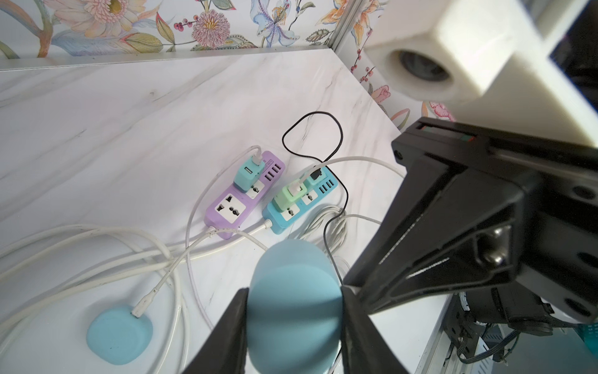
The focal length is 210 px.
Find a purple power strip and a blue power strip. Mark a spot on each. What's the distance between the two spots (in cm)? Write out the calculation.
Purple power strip: at (227, 212), depth ≈ 30.9 cm
Blue power strip: at (283, 220), depth ≈ 33.9 cm
Difference in the image plane ≈ 8.2 cm
Depth difference = 33.9 - 30.9 = 3.0 cm
Total distance = sqrt(difference in the image plane^2 + depth difference^2) = sqrt(8.2^2 + 3.0^2) = 8.7 cm
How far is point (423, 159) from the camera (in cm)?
11.2
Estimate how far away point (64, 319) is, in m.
0.220
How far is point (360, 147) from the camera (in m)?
0.553
